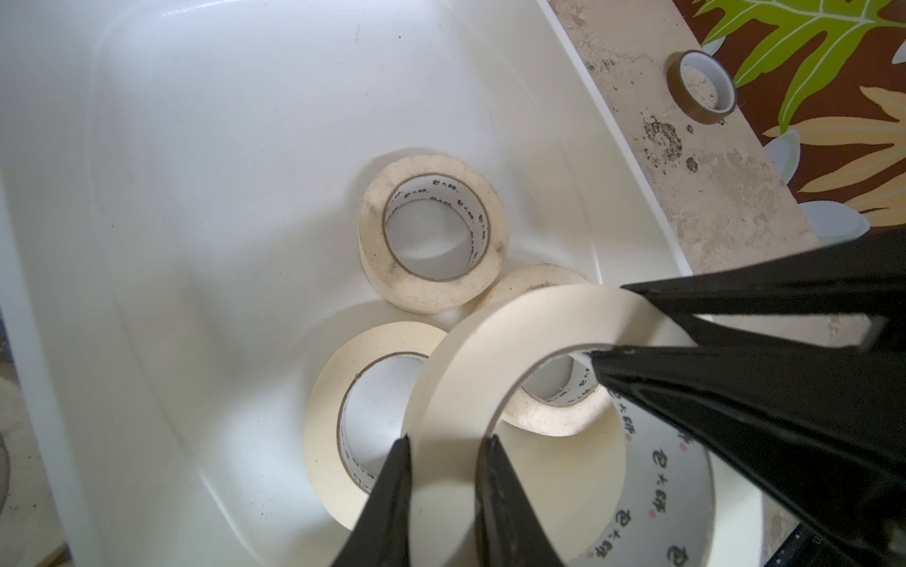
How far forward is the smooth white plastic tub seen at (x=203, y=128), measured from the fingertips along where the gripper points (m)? 0.203 m
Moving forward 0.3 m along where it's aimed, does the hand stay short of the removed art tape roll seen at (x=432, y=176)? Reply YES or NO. NO
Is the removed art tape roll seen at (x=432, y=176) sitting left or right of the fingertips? left
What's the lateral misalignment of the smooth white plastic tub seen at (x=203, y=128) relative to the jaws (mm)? left by 189 mm
